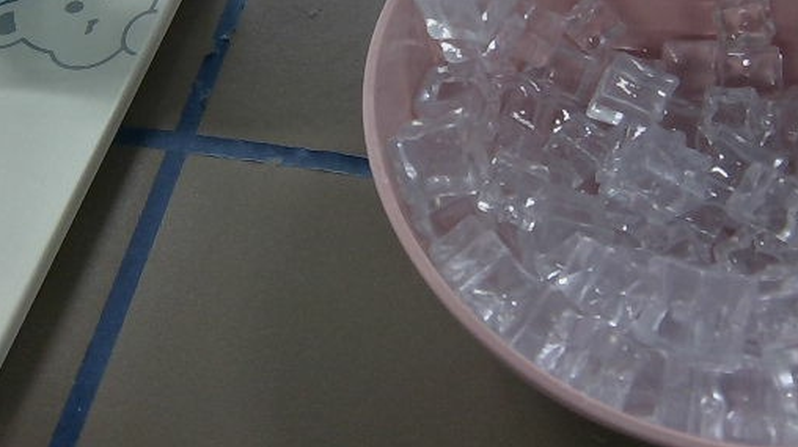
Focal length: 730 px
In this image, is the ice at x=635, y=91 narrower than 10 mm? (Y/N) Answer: N
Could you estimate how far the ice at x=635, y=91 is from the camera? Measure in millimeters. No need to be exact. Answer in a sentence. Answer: That's 265 mm.
